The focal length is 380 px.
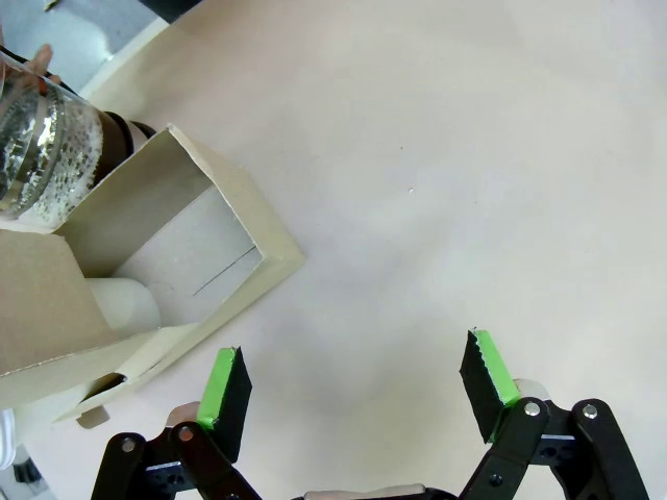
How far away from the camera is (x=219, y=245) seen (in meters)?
0.253

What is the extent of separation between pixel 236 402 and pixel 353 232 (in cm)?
14.7

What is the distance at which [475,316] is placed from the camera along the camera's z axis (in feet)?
0.741

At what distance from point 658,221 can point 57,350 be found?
37.1 centimetres

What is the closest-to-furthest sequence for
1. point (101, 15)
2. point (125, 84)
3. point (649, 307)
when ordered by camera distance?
point (649, 307) → point (125, 84) → point (101, 15)

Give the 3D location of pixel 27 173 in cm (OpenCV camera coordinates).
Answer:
(-15.8, -4.2, 14.6)

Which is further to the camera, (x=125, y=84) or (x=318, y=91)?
(x=125, y=84)

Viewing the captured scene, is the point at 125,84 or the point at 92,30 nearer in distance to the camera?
the point at 125,84

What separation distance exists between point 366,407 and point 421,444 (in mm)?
46

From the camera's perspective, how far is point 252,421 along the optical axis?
9.60 inches

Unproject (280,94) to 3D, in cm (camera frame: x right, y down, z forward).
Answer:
(-3.8, -11.5, 25.2)

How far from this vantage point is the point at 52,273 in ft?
0.488

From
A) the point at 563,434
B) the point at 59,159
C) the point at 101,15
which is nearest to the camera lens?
the point at 563,434

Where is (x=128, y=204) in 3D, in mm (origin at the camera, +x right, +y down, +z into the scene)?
(-122, -30, 202)

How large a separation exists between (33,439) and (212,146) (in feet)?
1.198

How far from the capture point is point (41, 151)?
14.8cm

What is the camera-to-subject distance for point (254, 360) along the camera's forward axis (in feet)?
0.806

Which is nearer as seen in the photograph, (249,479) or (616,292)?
(616,292)

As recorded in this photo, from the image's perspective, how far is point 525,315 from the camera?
0.724ft

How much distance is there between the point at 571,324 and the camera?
21.5cm

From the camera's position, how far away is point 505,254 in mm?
225

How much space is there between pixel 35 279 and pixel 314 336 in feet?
0.551

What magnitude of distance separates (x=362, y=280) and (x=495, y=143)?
128 millimetres
